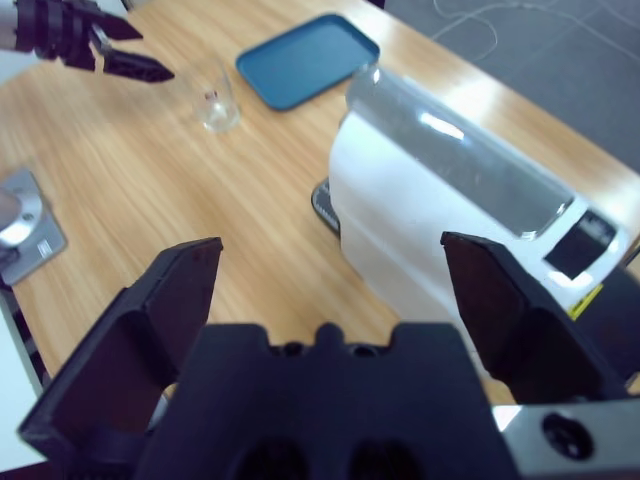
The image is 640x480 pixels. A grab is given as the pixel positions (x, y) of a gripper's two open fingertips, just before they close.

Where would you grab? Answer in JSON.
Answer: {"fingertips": [[206, 113], [237, 86]]}

